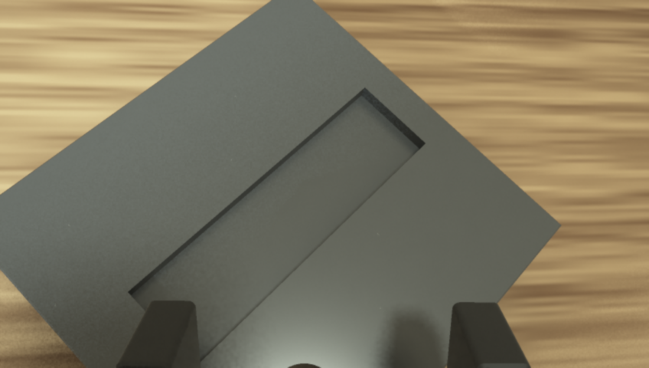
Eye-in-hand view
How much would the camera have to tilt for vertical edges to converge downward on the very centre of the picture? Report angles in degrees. 23
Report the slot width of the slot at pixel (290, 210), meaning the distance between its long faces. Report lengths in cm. 2.5
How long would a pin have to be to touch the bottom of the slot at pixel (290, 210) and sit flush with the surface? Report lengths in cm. 0.5
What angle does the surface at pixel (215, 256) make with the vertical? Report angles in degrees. 90
